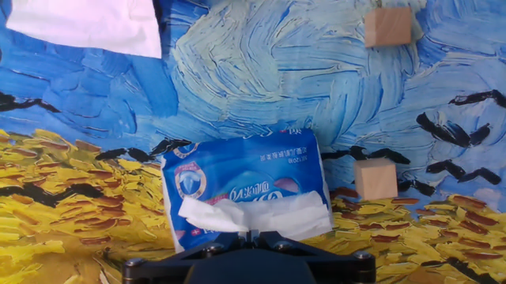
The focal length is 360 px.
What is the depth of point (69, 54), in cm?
32.9
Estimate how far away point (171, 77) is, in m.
0.33
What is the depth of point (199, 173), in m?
0.30
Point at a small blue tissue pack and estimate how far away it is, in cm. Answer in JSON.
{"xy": [246, 177], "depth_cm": 29.9}
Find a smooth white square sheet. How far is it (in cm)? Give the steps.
Location: (87, 23)
Edge pixels: (9, 29), (158, 29)
Apparent span = 158 - 9 = 149 px
Actual span ≈ 13.8 cm
Distance from the camera = focal length × actual span / apparent span = 360 × 13.8 / 149 = 33.3 cm
